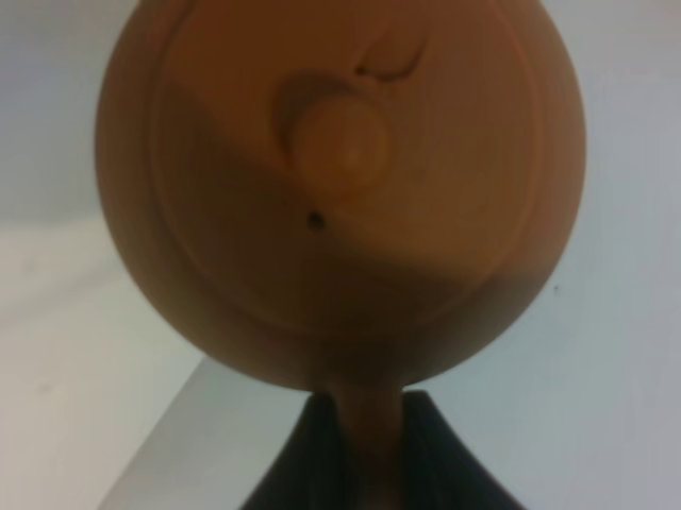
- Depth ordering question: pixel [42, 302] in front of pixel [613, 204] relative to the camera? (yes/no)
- yes
